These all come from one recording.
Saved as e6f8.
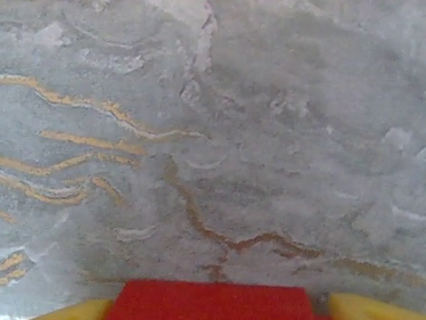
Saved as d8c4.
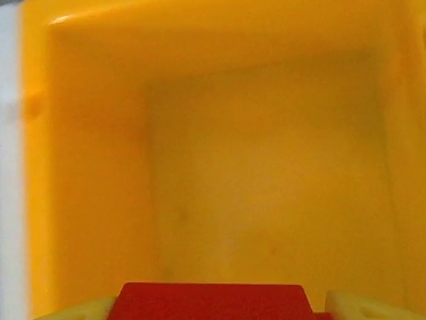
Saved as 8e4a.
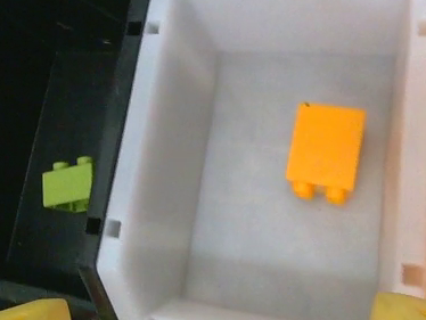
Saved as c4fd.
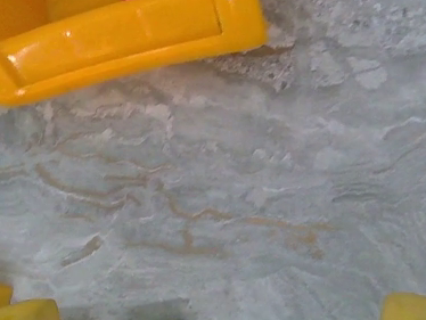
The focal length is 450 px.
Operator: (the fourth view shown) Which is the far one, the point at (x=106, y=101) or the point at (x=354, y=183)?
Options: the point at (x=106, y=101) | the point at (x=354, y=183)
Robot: the point at (x=106, y=101)
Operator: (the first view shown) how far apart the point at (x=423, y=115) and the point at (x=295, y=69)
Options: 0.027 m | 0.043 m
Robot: 0.027 m
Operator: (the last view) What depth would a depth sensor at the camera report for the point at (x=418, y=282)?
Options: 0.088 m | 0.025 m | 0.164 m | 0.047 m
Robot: 0.164 m
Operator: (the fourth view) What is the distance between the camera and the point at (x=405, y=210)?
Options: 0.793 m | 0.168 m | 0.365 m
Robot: 0.168 m
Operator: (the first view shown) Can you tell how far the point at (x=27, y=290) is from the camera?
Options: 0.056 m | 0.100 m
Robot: 0.100 m
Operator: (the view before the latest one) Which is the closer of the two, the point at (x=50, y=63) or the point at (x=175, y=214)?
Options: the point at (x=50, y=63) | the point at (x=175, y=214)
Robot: the point at (x=175, y=214)
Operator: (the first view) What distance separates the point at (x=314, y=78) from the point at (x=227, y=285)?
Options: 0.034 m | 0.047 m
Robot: 0.047 m
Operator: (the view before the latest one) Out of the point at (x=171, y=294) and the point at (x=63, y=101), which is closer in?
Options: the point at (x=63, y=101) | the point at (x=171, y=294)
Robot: the point at (x=171, y=294)
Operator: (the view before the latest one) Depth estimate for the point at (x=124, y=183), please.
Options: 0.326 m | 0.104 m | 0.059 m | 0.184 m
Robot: 0.184 m
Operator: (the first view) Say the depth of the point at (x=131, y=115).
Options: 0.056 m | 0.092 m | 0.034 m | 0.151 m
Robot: 0.092 m
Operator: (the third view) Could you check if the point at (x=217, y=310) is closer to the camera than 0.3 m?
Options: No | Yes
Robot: Yes
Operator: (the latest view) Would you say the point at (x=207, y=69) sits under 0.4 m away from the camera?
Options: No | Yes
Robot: Yes
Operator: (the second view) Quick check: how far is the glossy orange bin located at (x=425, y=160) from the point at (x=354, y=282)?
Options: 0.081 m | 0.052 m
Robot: 0.081 m
